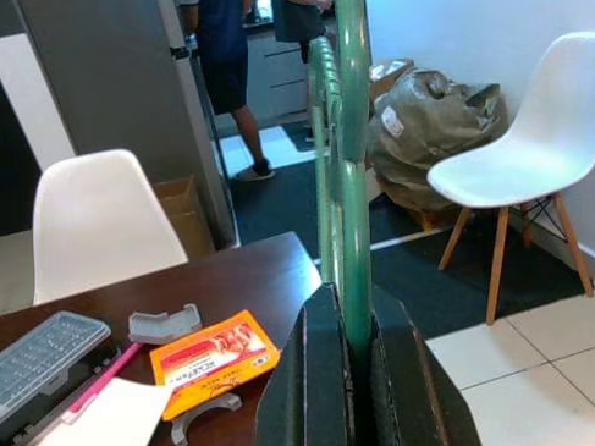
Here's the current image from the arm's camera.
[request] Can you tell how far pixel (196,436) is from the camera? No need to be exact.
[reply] 18 inches
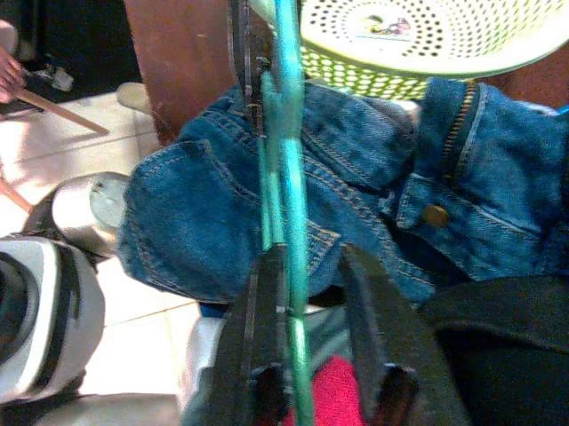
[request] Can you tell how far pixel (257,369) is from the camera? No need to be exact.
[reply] 3 inches
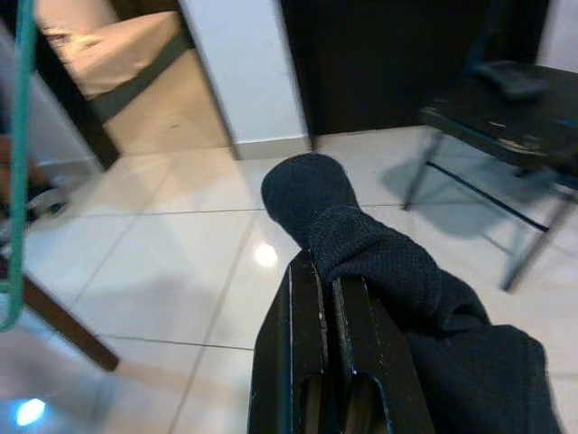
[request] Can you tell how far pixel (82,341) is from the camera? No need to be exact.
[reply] 37 inches
